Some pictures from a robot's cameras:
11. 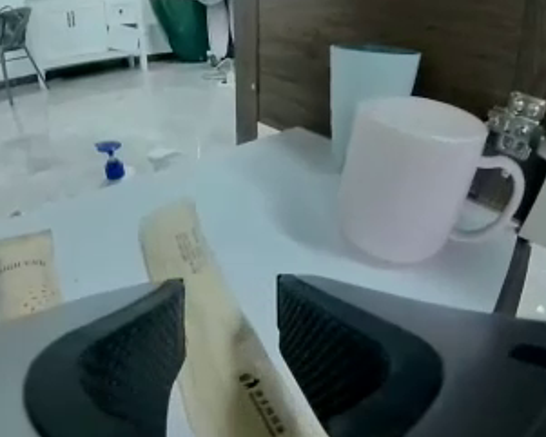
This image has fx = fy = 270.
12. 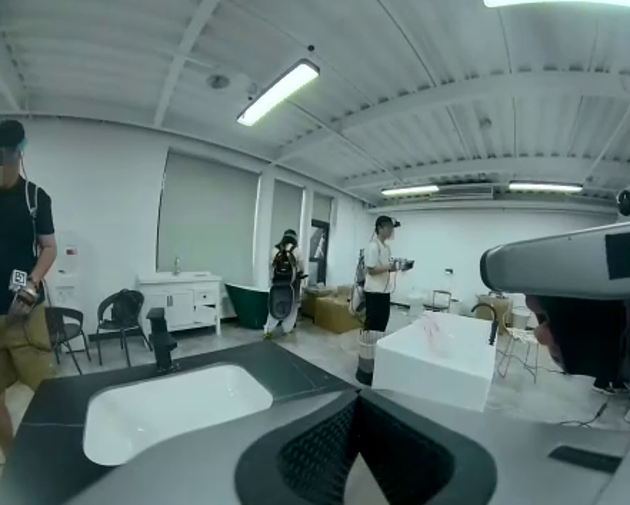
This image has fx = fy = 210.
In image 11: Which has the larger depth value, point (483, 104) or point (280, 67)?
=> point (280, 67)
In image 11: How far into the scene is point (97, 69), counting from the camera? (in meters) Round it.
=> 2.0 m
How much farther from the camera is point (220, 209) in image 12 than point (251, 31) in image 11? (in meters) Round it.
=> 3.0 m
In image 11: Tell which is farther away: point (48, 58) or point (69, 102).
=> point (48, 58)
